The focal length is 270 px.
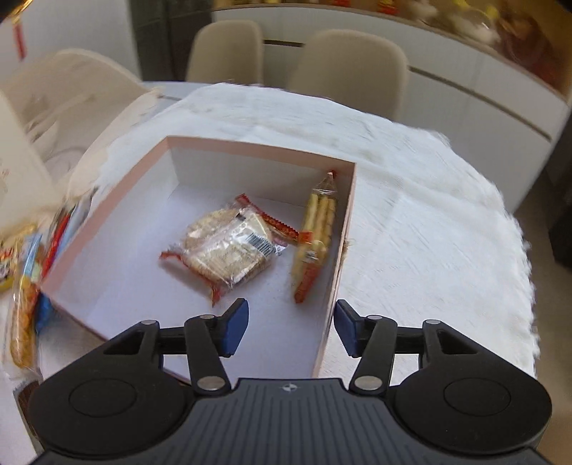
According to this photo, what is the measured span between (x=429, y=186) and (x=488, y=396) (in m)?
0.301

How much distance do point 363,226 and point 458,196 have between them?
0.503 ft

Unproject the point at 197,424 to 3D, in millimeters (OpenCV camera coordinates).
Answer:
(-19, 37, 42)

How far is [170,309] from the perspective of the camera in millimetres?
193

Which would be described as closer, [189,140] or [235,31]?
[189,140]

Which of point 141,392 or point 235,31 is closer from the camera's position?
point 141,392

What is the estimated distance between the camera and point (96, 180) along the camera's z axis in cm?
28.9

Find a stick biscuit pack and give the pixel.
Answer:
[314, 238]

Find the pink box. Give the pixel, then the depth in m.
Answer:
(250, 148), 0.226 m

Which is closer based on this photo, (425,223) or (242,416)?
(242,416)

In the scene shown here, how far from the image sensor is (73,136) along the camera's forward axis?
404 mm

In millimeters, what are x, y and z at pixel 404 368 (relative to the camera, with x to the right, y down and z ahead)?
(81, 91, 163)

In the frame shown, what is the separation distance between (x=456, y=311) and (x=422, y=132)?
31.6 centimetres

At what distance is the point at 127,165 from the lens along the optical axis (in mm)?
305

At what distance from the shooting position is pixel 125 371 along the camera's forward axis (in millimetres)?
53

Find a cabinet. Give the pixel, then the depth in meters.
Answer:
[482, 82], 0.667 meters

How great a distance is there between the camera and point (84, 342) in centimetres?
16.4

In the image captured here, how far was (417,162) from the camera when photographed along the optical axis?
0.323m

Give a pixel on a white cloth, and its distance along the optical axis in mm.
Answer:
(410, 200), 275 mm

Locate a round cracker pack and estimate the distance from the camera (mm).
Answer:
(229, 249), 208 mm

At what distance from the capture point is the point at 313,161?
0.719ft

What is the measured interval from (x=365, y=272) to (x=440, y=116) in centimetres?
100.0
